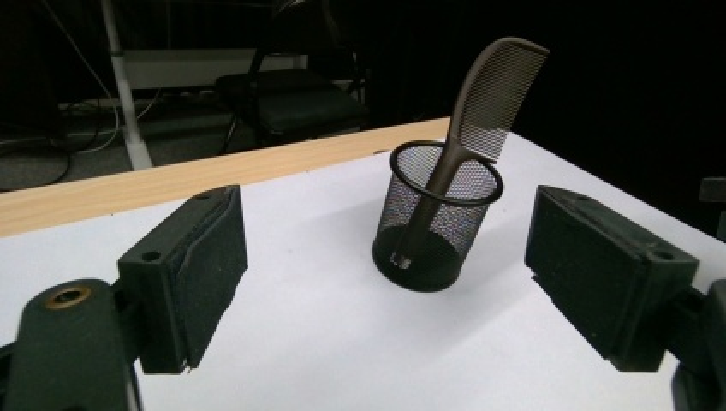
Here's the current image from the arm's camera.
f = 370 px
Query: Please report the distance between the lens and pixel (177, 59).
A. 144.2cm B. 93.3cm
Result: A. 144.2cm
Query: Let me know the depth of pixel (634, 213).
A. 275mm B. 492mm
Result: B. 492mm
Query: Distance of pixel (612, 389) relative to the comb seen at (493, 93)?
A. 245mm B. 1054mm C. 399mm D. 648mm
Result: A. 245mm
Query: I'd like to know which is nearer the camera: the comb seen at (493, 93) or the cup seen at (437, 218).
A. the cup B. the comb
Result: A. the cup
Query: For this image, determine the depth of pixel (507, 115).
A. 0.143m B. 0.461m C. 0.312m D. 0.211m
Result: C. 0.312m
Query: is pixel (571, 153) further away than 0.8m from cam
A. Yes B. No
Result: A. Yes
